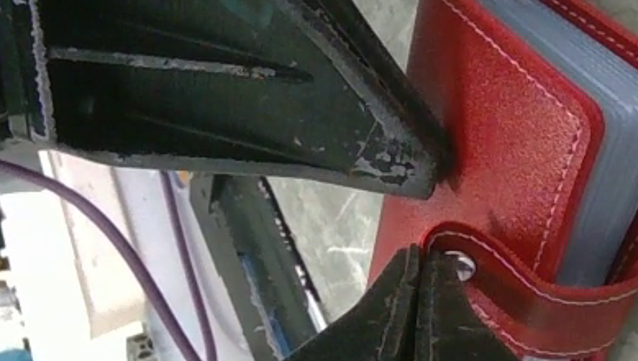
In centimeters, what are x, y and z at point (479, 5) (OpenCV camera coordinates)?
(3.2, -3.4, 13.7)

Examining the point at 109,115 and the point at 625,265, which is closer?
the point at 625,265

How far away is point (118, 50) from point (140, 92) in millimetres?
15

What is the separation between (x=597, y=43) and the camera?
0.451ft

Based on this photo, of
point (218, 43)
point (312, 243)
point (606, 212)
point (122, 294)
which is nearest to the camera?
point (606, 212)

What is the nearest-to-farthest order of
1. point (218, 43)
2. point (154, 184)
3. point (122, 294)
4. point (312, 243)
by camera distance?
point (218, 43) → point (312, 243) → point (154, 184) → point (122, 294)

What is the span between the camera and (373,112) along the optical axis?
0.481 feet

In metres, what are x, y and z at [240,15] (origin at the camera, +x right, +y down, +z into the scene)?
(-0.015, -0.032, 0.145)

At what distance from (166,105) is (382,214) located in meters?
0.06

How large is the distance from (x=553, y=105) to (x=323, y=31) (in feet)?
0.15

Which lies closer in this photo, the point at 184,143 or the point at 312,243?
the point at 184,143

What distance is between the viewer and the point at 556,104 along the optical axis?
0.12 m

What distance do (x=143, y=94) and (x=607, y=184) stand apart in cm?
9.9

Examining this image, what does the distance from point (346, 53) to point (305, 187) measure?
7.30 inches

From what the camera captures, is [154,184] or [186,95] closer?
[186,95]

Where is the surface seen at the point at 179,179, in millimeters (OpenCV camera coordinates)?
(-95, -1, 529)

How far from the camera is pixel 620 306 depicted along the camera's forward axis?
134 millimetres

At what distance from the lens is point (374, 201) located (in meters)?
0.26

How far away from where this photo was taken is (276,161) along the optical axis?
0.16 m

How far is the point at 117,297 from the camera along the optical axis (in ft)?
2.58

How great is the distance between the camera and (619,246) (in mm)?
136

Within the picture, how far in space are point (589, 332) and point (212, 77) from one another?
9.3cm

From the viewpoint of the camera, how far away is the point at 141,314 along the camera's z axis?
0.83 metres
